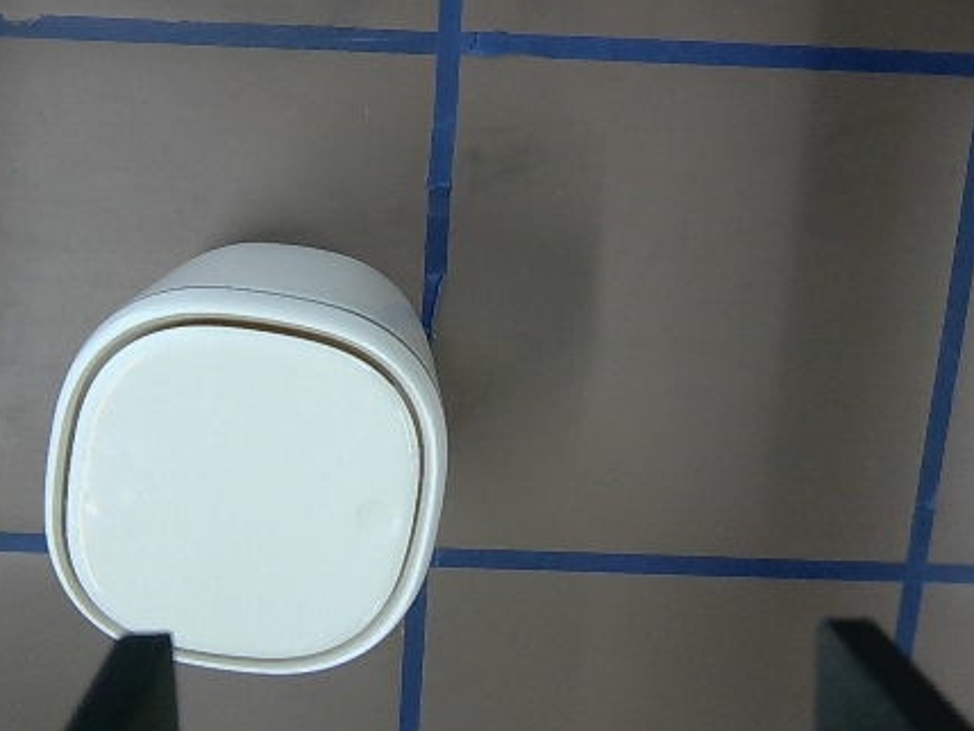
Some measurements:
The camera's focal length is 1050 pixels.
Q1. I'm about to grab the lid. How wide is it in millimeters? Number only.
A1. 114

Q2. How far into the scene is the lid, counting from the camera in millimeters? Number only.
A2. 343

